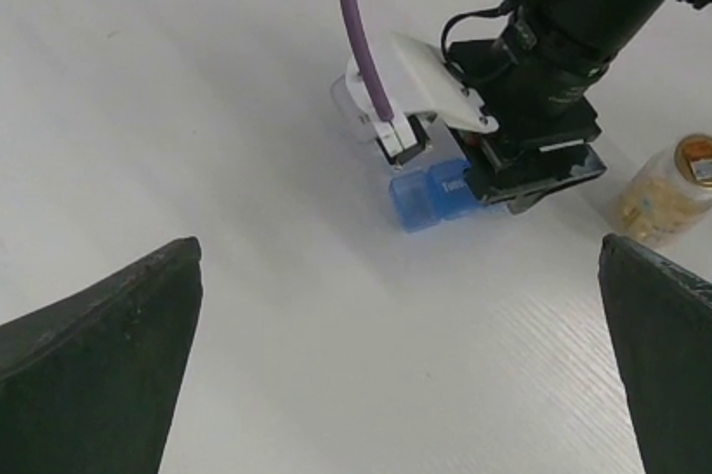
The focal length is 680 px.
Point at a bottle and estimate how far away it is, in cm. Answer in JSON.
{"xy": [674, 191], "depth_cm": 41.8}
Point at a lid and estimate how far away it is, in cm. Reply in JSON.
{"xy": [705, 162], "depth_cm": 40.9}
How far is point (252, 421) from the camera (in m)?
0.42
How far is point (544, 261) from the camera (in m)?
0.48
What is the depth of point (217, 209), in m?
0.48
